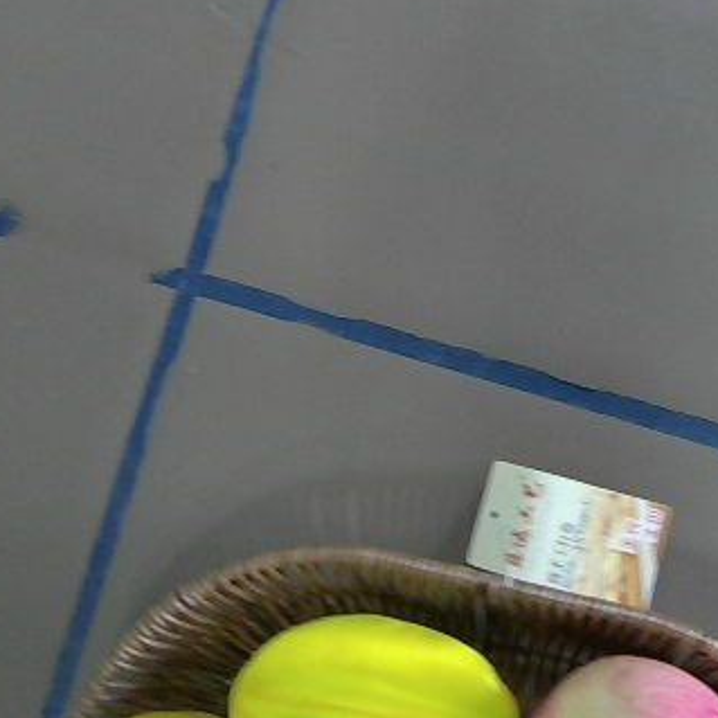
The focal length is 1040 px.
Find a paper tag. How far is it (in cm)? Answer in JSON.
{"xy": [559, 532], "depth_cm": 40.7}
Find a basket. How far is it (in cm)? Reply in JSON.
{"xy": [178, 660], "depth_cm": 40.4}
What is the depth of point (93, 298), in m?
0.456
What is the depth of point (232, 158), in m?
0.453
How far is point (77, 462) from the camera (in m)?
0.451
